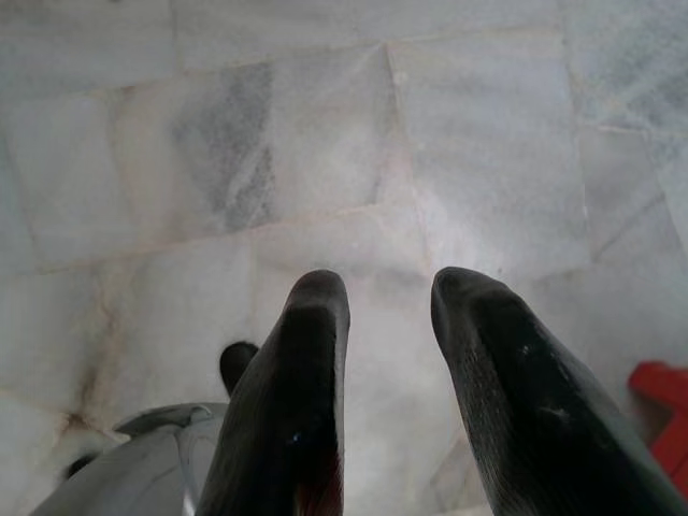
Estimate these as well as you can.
what is distance of pixel 221,118 to the camera
Answer in cm.
67.3 cm.
Estimate how far from the lens pixel 599,138 is. Answer in cm.
69.3 cm.
How far does the camera sit from pixel 563,326, in cm?
67.4 cm.
